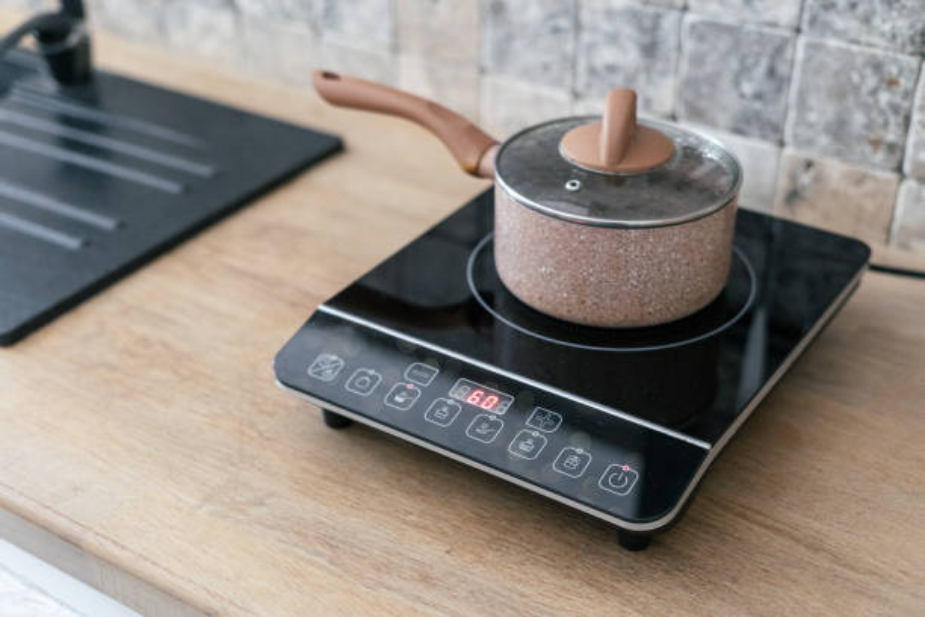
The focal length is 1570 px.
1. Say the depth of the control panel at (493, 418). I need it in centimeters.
Around 95.8 centimeters.
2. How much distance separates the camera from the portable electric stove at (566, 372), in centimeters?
98.3 centimeters or so.
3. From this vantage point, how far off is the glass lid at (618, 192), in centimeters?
97.8 centimeters or so.
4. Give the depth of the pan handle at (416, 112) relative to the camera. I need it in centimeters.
Looks like 110.7 centimeters.
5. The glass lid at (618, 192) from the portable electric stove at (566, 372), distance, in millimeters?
I'd say 117 millimeters.
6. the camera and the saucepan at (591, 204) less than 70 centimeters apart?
no
